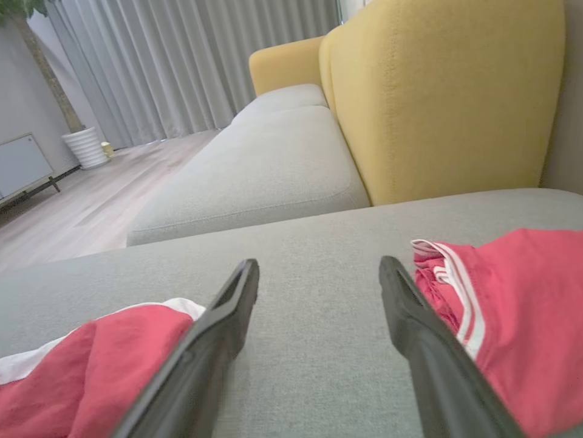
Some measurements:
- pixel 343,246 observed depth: 37 centimetres
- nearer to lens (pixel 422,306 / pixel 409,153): Pixel 422,306
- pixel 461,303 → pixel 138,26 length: 428 centimetres
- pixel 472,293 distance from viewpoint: 22 centimetres
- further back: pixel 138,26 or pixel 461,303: Pixel 138,26
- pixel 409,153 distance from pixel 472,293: 36 centimetres
